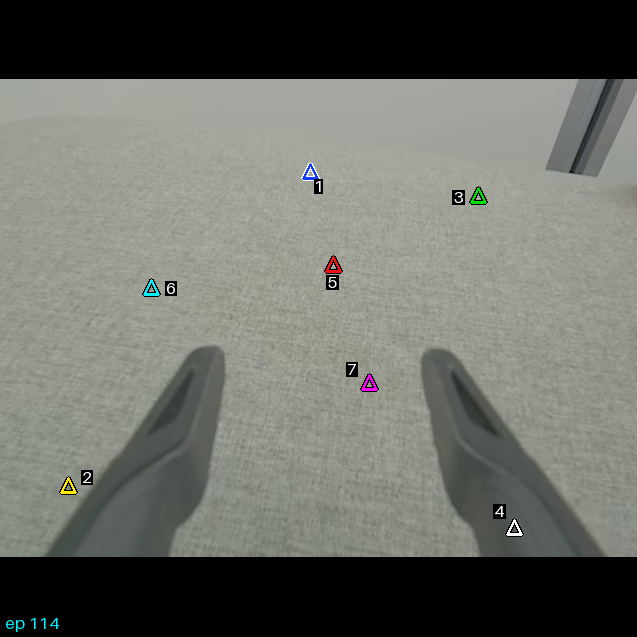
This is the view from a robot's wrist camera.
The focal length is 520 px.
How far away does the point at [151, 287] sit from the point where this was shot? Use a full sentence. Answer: The distance from the camera to the point at [151, 287] comes out to 21.7 cm.
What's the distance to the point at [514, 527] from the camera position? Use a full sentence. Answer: The depth at the point at [514, 527] is 6.8 cm.
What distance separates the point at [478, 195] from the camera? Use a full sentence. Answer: The point at [478, 195] has a depth from the camera of 29.7 cm.
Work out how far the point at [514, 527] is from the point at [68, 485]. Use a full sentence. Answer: Measured point to point, the point at [514, 527] and the point at [68, 485] are 12.9 cm apart.
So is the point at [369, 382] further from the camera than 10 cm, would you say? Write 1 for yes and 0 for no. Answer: 1
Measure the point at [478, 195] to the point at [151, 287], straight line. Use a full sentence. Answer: The point at [151, 287] lies at a distance from the point at [478, 195] of about 18.9 cm.
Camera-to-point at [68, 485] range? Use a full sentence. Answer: The depth at the point at [68, 485] is 15.0 cm.
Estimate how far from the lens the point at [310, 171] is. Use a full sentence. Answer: The distance from the camera to the point at [310, 171] is 31.4 cm.
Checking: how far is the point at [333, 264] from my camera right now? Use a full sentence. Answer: From the look of it, the point at [333, 264] is 23.4 cm from the camera.
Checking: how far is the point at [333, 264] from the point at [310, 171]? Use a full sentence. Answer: In the real scene, the point at [333, 264] and the point at [310, 171] are separated by 10.3 cm, point to point.
